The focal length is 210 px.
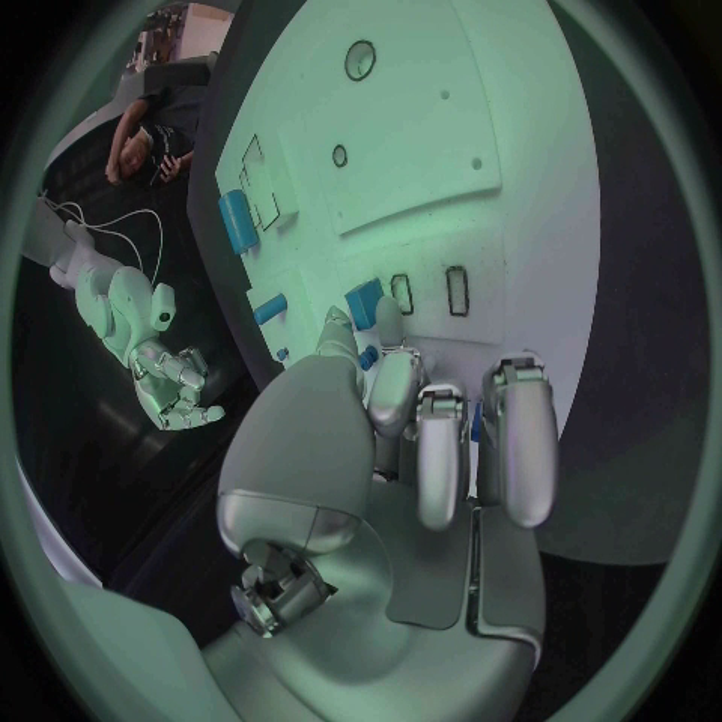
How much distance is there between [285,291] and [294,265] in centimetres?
2.6

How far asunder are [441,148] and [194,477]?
138.9cm

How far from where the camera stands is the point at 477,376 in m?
0.129

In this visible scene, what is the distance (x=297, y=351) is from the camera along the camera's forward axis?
251 millimetres

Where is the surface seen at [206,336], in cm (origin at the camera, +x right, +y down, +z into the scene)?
(-80.9, -11.0, 86.4)

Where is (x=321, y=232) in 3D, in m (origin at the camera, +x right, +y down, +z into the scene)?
(-0.036, -0.087, 0.154)

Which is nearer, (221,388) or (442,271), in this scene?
(442,271)

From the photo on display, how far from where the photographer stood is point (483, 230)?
3.28 inches

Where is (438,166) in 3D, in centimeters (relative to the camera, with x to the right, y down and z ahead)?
(3.7, -7.8, 7.9)

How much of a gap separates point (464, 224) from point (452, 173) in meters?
0.023

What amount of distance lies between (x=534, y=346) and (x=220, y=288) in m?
0.570

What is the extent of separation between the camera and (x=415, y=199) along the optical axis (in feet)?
0.309

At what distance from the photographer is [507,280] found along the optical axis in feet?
0.297

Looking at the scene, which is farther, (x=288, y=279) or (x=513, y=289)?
(x=288, y=279)

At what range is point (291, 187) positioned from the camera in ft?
0.477

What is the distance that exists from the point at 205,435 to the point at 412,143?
1.403m

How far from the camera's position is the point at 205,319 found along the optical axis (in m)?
0.836

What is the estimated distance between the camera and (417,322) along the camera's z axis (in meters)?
0.133

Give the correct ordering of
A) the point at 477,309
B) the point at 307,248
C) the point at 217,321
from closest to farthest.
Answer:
1. the point at 477,309
2. the point at 307,248
3. the point at 217,321

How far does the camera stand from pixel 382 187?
0.332 feet

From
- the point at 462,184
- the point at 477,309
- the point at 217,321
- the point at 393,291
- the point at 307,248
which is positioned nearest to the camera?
the point at 462,184

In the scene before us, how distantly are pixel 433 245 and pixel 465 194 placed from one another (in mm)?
29
